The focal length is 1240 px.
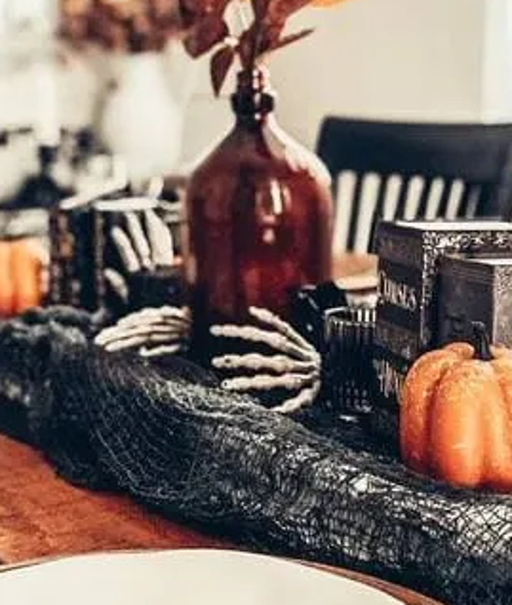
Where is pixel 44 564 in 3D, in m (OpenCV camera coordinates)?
(-0.11, 0.14, 0.67)

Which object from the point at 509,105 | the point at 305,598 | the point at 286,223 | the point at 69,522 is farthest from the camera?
the point at 509,105

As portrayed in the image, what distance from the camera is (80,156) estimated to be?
350 centimetres

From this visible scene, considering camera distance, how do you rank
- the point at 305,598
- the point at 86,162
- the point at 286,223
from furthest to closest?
the point at 86,162
the point at 286,223
the point at 305,598

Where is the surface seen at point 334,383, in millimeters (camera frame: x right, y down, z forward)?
(59, 61, 944)

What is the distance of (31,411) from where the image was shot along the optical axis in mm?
1071

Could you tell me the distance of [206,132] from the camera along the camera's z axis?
1998 millimetres

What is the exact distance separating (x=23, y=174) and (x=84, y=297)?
235 centimetres

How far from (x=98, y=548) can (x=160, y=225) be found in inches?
19.4

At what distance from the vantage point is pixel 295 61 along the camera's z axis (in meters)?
3.66

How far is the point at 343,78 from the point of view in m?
3.49

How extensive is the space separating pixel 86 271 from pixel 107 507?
399 millimetres

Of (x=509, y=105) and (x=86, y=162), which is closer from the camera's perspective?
(x=509, y=105)

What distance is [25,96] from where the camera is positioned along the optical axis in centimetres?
349

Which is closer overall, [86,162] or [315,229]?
[315,229]

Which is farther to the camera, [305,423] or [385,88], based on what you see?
[385,88]

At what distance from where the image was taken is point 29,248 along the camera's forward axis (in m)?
1.36

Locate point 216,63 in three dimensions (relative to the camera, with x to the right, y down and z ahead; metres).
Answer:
(-0.03, -0.20, 1.03)

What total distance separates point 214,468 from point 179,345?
0.26 m

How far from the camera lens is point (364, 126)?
2031mm

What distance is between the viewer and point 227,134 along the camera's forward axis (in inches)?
42.3

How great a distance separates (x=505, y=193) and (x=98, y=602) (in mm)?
1264

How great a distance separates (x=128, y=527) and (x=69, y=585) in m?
0.22
